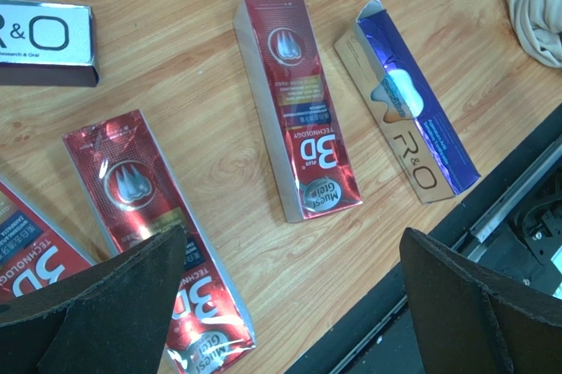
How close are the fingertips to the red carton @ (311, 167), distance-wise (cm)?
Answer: 18.5
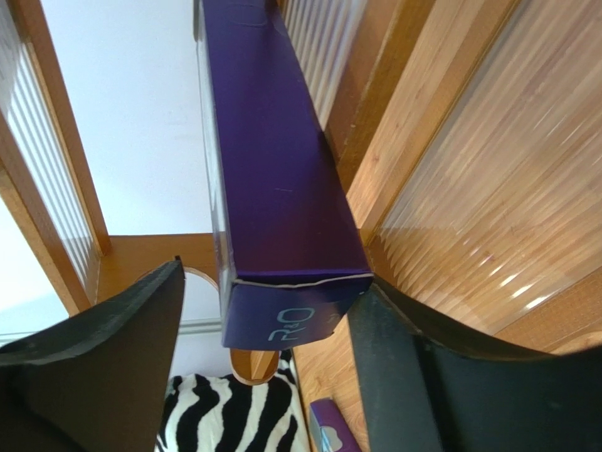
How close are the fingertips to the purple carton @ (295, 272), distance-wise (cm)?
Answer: 4.1
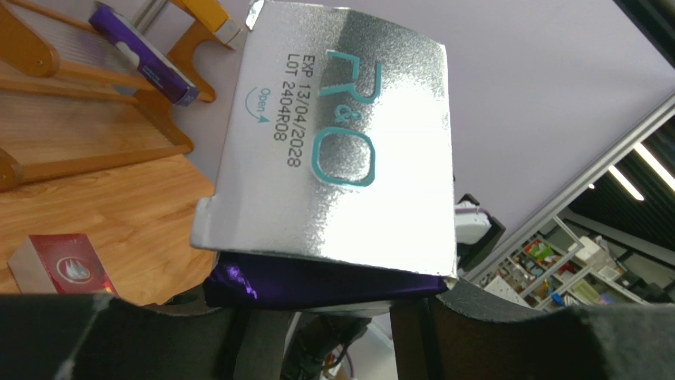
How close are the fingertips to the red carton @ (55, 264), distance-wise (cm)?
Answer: 34.6
